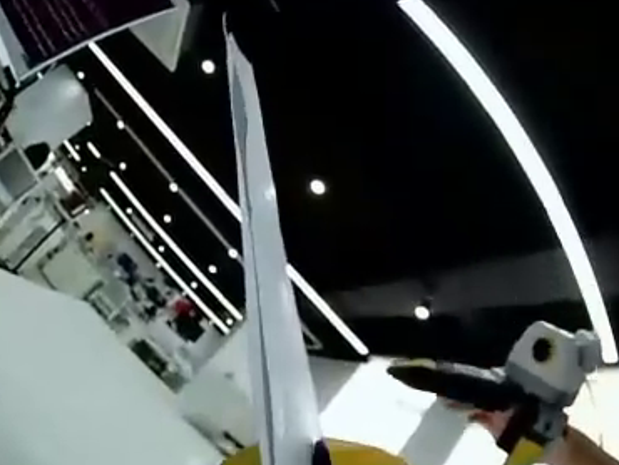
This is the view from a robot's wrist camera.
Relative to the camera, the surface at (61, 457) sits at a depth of 15 cm.
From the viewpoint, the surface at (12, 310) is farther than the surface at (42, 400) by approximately 9 cm.
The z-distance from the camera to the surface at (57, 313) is 50 cm.
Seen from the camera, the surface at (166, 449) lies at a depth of 37 cm.
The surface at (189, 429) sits 62 cm from the camera.
